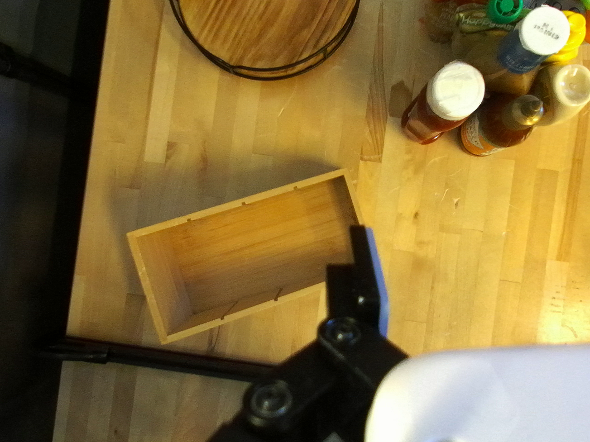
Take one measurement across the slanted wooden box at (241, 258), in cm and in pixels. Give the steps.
Physical span ~ 26.7 cm
Edges: (143, 289), (360, 221)
Span in pixels = sqrt((360 - 143)**2 + (289 - 221)**2) = 227 px
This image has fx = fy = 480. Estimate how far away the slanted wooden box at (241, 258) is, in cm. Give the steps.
Depth = focal length * physical span / span in pixels = 480 * 26.7 / 227 = 56.5 cm
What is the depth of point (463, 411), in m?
0.07
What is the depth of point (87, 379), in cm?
62.4
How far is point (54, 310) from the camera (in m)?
0.83
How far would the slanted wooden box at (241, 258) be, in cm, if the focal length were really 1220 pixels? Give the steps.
Depth = focal length * physical span / span in pixels = 1220 * 26.7 / 227 = 143.5 cm
